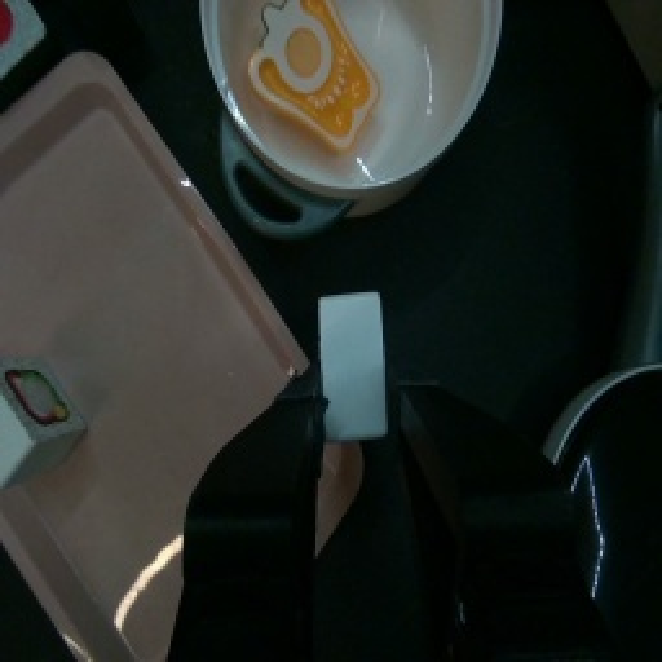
(1) What distance separates point (427, 352) from the camera (mm)?
Solution: 209 mm
(2) What's the depth of the black pot at (624, 440) in this frame (mm)?
Solution: 185 mm
(3) Tell me the distance from the camera to the pink tray at (130, 337). In mm, please.
Solution: 208 mm
(4) Can you estimate how far the white pot at (433, 115) is from the black pot at (624, 440) (mm)?
Solution: 145 mm
(5) How far back from the lens is the white pot at (433, 115) (mm)?
Solution: 195 mm
(6) Depth to point (394, 146), please. In mm, please.
Solution: 201 mm
(7) Is point (577, 402) more than 300 mm from where the picture was taken? (yes/no)
Solution: No
